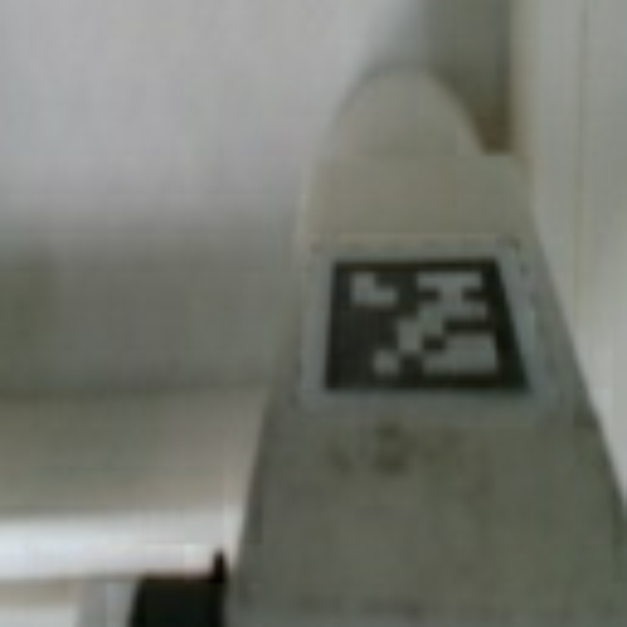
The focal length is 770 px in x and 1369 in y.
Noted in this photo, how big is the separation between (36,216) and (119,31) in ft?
0.084

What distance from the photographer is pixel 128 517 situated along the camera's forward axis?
0.130 metres

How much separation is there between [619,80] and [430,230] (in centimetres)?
3.5

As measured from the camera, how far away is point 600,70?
0.107 m

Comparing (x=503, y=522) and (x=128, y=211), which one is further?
(x=128, y=211)

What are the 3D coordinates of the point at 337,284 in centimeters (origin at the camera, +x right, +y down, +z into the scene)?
(0.3, -0.2, 8.5)

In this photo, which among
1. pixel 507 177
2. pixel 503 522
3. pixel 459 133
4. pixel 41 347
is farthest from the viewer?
pixel 41 347

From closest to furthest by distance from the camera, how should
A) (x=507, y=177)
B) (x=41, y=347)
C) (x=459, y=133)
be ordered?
(x=507, y=177) → (x=459, y=133) → (x=41, y=347)

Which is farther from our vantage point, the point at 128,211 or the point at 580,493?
the point at 128,211

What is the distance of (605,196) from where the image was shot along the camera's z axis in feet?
0.364

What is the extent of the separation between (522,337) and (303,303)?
0.91 inches

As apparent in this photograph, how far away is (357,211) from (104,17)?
0.060 meters

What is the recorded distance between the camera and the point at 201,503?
0.426 ft

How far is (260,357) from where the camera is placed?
0.476 feet

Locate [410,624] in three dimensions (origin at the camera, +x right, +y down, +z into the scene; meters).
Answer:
(0.007, 0.013, 0.056)

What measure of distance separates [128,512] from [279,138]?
0.044 m

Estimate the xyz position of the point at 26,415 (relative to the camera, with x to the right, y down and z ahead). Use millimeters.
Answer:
(-53, 10, 146)

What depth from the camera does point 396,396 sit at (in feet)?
0.235

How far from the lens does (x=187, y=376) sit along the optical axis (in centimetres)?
14.7

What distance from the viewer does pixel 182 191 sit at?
139mm

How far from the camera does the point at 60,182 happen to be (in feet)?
0.461

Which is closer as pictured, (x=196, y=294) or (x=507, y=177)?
(x=507, y=177)
